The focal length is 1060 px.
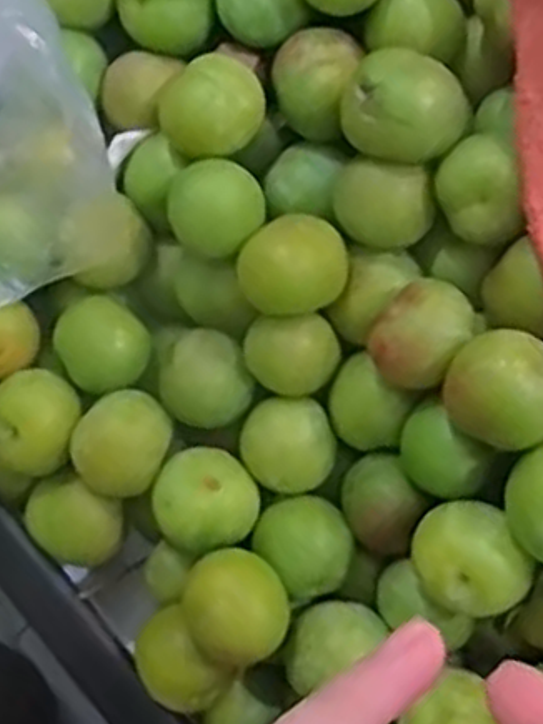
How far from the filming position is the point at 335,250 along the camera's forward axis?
0.385 meters

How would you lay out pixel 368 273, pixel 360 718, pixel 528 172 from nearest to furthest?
pixel 360 718
pixel 528 172
pixel 368 273

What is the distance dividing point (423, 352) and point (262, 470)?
0.260 ft

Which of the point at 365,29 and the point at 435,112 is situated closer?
the point at 435,112

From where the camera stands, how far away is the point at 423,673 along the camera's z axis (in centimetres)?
20.2

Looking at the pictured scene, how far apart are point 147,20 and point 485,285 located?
0.167 metres

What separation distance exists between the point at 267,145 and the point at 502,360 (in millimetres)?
142

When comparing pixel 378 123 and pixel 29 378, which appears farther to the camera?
pixel 29 378

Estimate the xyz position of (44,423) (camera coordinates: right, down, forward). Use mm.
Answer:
(-88, 24, 408)

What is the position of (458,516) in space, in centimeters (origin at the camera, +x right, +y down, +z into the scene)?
(6.3, 5.2, 36.4)

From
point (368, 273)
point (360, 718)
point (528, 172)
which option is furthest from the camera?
point (368, 273)

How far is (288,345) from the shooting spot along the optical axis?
390 millimetres

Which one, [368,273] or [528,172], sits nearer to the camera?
[528,172]

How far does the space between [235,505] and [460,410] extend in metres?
0.094

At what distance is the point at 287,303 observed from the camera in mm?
385

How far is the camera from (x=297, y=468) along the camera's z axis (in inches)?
15.61

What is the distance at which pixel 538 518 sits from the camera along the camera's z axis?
340 millimetres

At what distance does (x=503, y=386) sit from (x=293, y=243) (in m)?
0.091

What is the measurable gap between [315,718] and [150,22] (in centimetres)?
29.3

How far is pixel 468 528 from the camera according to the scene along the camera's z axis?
0.362 m

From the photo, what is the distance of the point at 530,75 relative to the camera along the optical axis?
1.161 feet

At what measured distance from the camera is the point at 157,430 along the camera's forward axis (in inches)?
15.78

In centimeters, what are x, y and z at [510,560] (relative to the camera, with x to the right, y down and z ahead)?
(8.0, 6.6, 36.3)
